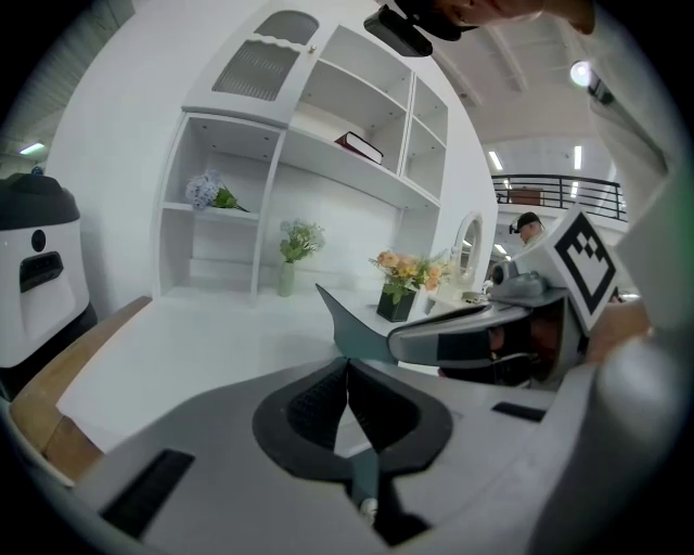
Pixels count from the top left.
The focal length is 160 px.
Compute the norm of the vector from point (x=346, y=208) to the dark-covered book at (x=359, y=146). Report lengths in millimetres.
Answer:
Approx. 323 mm.
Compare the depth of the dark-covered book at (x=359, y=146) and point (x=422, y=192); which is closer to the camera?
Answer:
The dark-covered book at (x=359, y=146).
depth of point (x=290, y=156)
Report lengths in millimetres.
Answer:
Approx. 493 mm.
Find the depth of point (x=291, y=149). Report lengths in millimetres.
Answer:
Approx. 438 mm.
